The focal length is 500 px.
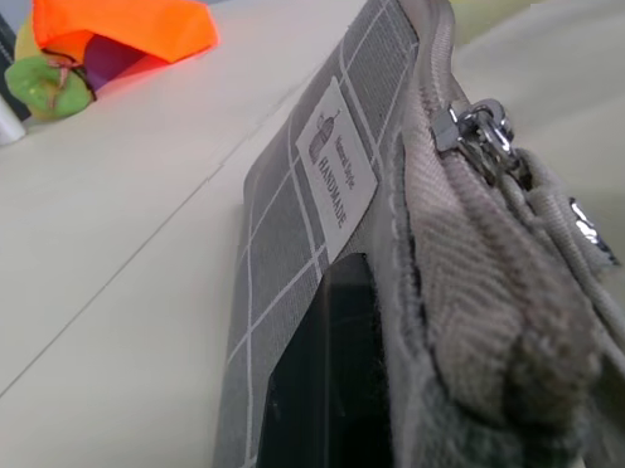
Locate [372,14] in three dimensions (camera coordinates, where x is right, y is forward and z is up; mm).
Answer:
(17, 140, 62)

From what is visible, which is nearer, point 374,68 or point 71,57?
point 374,68

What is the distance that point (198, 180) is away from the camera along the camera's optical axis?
303 mm

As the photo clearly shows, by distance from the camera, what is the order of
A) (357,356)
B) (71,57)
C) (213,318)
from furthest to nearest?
(71,57)
(213,318)
(357,356)

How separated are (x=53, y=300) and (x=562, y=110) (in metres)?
0.264

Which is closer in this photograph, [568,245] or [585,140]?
[568,245]

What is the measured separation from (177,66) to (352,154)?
474 millimetres

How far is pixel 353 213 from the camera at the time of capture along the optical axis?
0.117 metres

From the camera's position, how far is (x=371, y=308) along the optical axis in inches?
2.74

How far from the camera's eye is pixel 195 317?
204 mm

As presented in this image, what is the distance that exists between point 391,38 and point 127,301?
16.9cm

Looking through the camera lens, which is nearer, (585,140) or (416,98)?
(416,98)

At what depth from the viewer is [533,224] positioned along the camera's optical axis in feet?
0.228

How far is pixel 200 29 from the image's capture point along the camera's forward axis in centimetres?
57.5

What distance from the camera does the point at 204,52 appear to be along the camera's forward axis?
0.555m

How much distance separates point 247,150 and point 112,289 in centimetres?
11.9

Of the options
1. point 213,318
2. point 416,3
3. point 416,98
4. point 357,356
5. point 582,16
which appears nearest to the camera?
point 357,356

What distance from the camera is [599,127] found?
0.678 feet

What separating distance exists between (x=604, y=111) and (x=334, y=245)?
0.165 meters

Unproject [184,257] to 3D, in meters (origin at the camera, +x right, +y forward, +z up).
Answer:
(-0.061, 0.243, -0.011)

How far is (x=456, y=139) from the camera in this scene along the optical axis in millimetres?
74

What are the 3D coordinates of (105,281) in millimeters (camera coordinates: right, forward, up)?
(-103, 252, -24)

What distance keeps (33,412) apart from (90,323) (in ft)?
0.143
